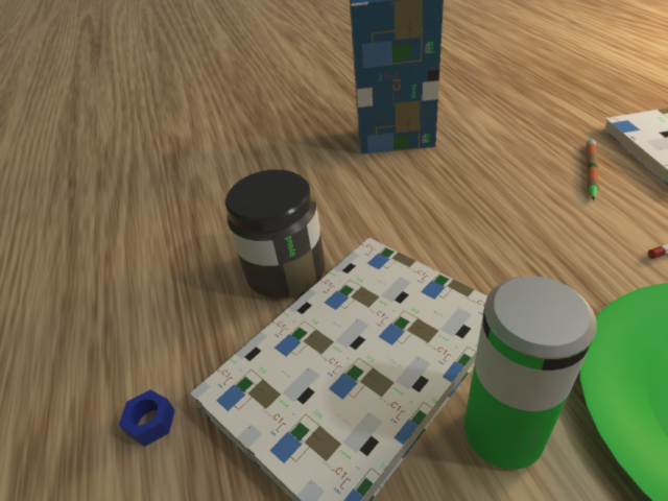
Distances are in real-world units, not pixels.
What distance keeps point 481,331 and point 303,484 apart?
14.8 cm

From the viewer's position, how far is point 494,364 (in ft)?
0.824

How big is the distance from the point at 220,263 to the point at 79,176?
292mm

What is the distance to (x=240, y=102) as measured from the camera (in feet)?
2.477

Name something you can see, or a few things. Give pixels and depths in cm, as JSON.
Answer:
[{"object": "jar", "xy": [276, 233], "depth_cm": 38.9}, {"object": "book", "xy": [348, 375], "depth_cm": 35.3}, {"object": "pen", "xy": [592, 168], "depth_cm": 52.5}, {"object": "can", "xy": [525, 367], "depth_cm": 23.5}]

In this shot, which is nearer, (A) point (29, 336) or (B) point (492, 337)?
(B) point (492, 337)

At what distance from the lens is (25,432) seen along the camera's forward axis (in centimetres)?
36.9

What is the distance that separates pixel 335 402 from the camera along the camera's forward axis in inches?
13.31

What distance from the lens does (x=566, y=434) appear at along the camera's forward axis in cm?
32.7

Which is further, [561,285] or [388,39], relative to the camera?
[388,39]

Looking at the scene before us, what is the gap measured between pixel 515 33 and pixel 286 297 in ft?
2.273

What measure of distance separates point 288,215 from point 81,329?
0.227 m

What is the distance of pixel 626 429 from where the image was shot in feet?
1.028

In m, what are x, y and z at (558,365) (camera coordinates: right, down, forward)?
(0.108, 0.055, 0.229)

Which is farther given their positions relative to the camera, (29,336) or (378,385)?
(29,336)

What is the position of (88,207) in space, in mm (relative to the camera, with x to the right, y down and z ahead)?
(-299, -53, 584)

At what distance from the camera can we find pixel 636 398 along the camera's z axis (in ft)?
1.094

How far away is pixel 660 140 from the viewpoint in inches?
21.37
